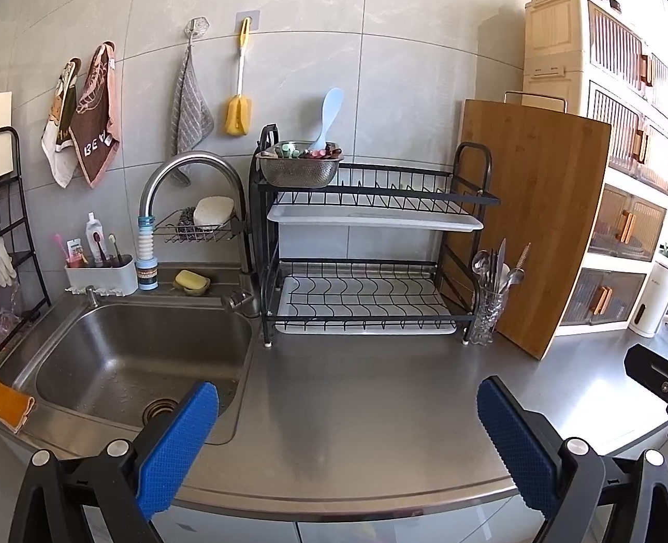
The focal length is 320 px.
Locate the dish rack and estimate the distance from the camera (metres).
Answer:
[364, 247], 0.797 metres

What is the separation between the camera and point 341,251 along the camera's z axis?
800 mm

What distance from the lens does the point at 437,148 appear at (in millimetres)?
689

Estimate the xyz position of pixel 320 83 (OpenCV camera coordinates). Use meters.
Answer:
(-0.035, -0.417, 0.620)

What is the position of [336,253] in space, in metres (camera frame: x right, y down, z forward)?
(0.006, -0.046, 0.802)

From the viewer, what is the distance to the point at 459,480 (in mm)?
342

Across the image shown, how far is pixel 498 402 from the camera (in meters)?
0.087

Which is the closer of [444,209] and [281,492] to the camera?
[281,492]

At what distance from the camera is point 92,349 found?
26.83 inches

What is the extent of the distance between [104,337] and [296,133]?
2.476 ft

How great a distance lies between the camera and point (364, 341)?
0.625 meters

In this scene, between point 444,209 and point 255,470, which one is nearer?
point 255,470

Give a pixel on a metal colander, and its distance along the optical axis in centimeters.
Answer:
[300, 164], 40.0 centimeters

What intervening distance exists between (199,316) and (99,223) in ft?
1.274

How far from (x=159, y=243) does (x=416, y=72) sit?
2.541ft

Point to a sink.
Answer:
(137, 356)

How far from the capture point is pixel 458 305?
709 mm

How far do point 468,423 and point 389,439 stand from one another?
0.137 meters

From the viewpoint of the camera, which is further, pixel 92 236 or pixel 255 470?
pixel 92 236

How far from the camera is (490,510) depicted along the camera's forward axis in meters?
0.408

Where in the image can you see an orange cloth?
(5, 402)

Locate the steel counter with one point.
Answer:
[375, 387]

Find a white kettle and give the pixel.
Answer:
[663, 297]
